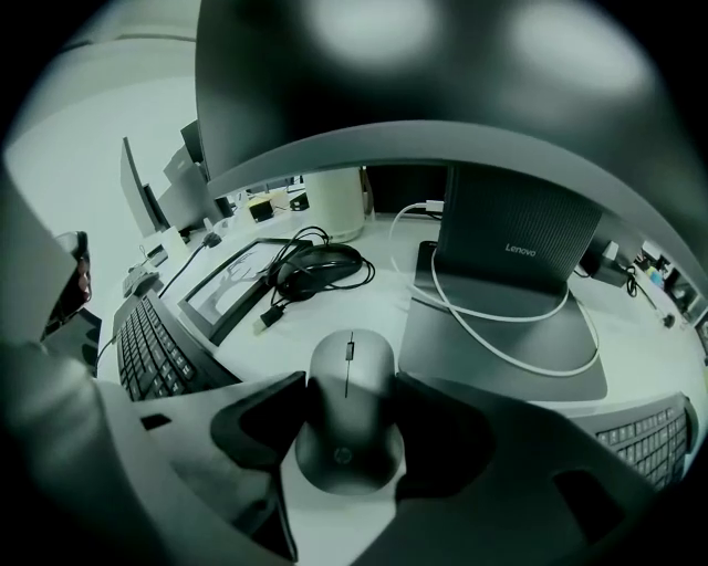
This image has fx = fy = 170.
The estimated depth of the grey oval plastic mouse at (346,426) from the camera is seven centimetres.
The camera's distance to pixel (251,331) comes out to fifteen centimetres.
In this image, the depth of pixel (228,209) is roughly forty-nine centimetres.
Measured from the camera, the closer of pixel (331,328) and pixel (230,259) is pixel (331,328).
